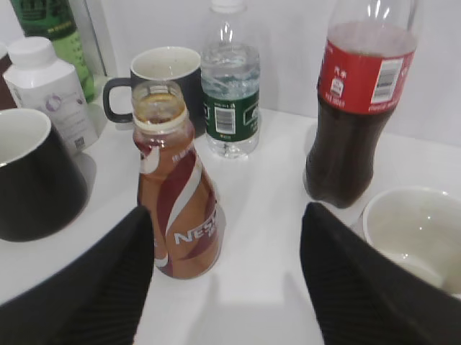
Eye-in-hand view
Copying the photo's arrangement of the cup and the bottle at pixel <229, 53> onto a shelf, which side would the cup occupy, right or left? left
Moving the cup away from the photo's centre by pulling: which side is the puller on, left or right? left
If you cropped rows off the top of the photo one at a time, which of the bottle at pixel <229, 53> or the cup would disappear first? the bottle
